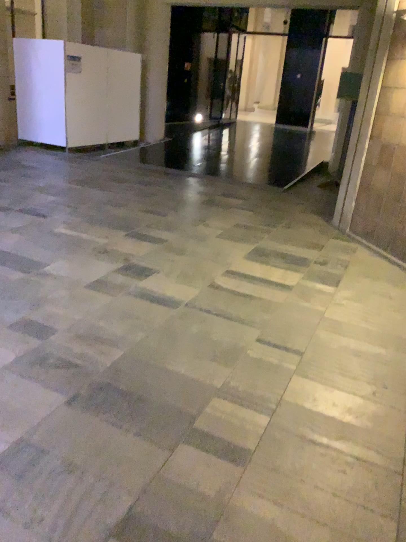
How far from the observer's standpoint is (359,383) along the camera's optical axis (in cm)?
250

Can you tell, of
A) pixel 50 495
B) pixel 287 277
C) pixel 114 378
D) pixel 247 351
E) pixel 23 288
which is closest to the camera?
pixel 50 495

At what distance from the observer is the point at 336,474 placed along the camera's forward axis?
1.88 metres

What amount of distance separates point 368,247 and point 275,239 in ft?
3.17

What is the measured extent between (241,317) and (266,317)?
183mm

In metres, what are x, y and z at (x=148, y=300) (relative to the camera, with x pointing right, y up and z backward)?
(-0.39, -0.26, -3.23)

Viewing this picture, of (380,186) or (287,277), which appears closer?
(287,277)

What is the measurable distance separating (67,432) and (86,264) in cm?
192

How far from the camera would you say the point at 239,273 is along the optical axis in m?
3.87

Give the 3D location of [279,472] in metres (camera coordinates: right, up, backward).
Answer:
(0.32, -0.86, -1.87)

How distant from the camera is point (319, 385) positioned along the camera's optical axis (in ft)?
8.04

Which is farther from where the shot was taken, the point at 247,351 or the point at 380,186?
the point at 380,186

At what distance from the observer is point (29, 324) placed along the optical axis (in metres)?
2.80

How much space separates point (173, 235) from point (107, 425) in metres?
2.84

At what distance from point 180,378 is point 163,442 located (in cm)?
46

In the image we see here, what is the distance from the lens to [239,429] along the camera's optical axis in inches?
81.8

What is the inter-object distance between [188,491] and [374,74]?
4281mm

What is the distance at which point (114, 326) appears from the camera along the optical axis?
2857mm

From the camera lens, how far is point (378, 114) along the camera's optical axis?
14.8ft

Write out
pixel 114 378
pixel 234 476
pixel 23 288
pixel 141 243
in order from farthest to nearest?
pixel 141 243 → pixel 23 288 → pixel 114 378 → pixel 234 476

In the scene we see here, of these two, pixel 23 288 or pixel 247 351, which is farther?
pixel 23 288

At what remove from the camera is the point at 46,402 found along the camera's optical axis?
215 centimetres

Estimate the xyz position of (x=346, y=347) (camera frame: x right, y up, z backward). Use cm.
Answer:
(92, -52, -286)
